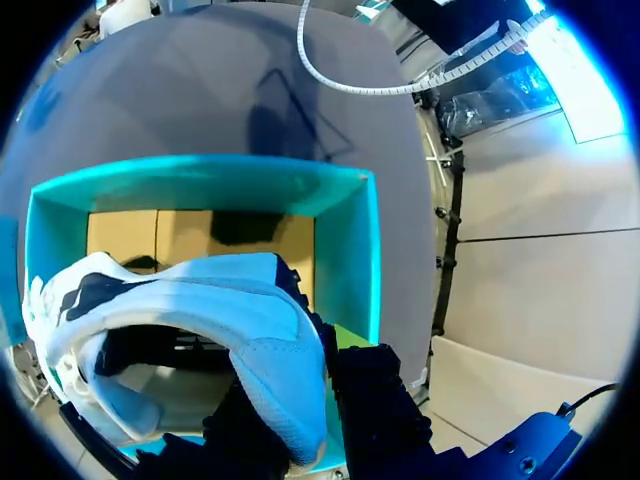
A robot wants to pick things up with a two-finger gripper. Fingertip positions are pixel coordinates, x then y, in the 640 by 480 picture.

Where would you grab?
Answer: [[322, 72], [325, 93]]

